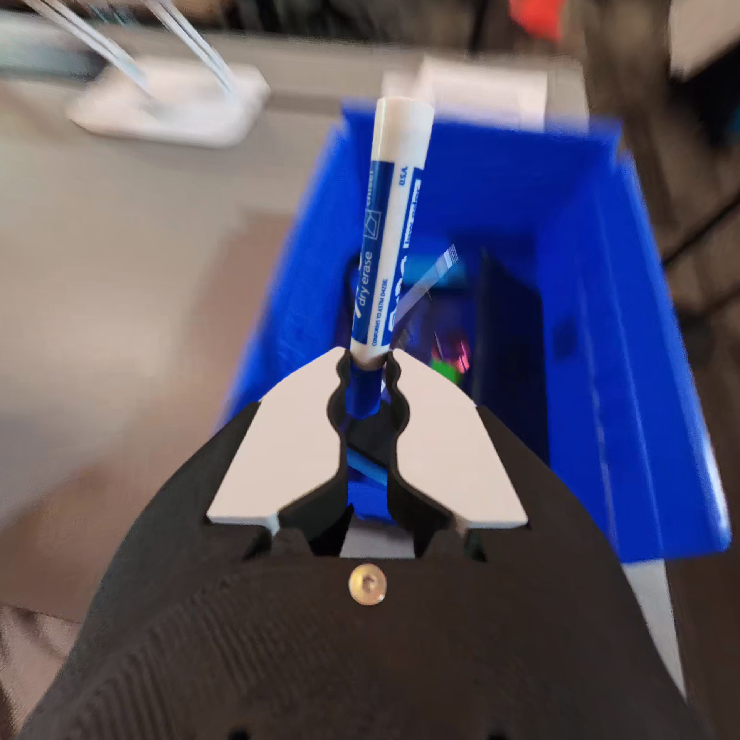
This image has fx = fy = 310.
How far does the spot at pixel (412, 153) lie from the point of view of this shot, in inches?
Approx. 3.8 in.
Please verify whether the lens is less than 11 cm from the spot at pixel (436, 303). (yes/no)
No.
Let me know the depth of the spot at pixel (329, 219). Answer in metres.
Approx. 0.237 m.
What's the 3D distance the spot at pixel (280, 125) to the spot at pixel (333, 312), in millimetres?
Approx. 331 mm.
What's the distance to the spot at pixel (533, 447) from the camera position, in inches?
Approx. 8.9 in.
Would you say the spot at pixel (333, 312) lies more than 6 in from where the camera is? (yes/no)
Yes.
